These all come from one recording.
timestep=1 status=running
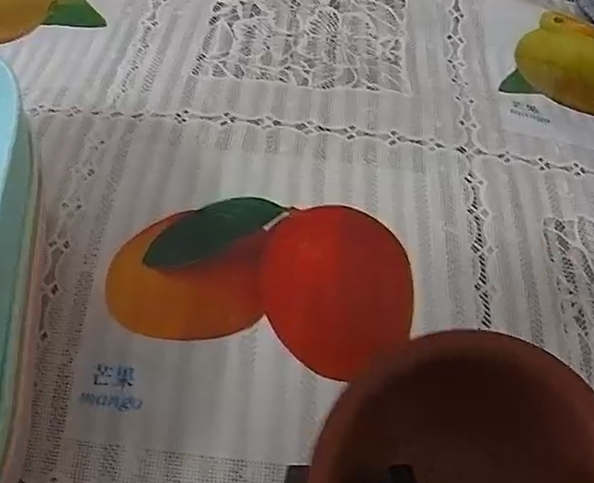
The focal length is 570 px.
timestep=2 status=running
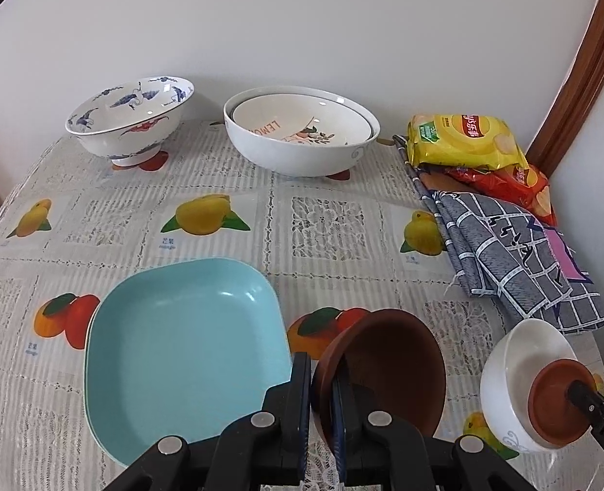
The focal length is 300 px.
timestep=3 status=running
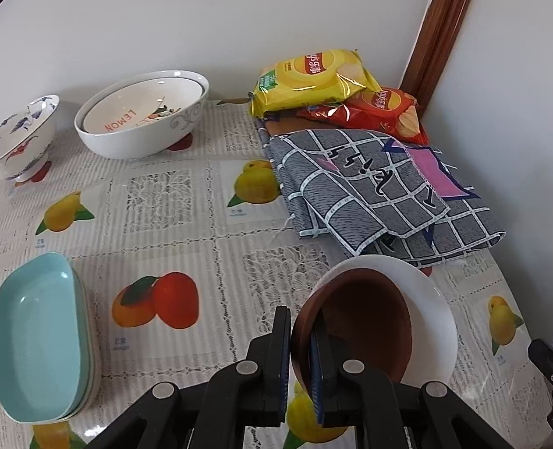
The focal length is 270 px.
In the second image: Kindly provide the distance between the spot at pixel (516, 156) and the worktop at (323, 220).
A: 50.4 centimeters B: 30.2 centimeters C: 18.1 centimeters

B

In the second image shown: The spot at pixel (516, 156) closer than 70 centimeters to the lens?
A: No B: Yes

B

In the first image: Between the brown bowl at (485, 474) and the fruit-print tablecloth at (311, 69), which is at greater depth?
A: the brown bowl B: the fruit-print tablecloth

B

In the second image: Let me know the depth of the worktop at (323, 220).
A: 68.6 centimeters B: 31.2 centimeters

B

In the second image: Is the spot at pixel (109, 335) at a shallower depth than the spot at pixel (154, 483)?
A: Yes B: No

B

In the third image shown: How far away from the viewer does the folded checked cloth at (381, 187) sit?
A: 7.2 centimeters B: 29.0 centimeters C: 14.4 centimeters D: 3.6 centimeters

B

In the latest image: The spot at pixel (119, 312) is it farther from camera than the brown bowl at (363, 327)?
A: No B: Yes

B

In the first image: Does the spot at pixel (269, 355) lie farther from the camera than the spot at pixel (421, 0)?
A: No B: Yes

A

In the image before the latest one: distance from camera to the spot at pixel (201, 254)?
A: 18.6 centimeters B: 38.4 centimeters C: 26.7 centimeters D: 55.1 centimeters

C

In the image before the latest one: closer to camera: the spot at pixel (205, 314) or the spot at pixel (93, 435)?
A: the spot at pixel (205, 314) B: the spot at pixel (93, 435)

B

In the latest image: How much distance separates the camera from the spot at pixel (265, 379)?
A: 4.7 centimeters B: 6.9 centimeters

B

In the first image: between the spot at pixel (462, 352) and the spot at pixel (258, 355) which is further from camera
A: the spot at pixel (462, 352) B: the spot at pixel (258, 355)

B

